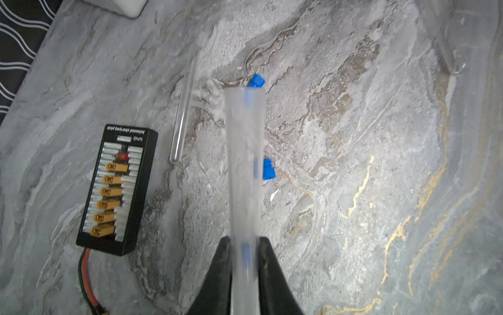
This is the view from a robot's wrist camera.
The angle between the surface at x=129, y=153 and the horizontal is 5 deg.
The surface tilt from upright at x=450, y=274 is 90 deg.
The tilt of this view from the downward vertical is 12 deg.
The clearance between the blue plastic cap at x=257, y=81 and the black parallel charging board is 13.2cm.
